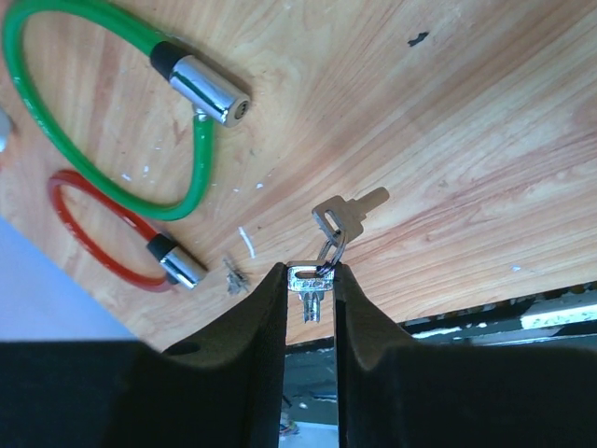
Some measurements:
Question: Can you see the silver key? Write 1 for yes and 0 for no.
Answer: 1

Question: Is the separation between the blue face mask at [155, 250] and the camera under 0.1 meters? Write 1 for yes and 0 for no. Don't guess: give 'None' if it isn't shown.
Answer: None

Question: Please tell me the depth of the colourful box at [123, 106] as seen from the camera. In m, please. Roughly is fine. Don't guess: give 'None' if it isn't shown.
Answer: None

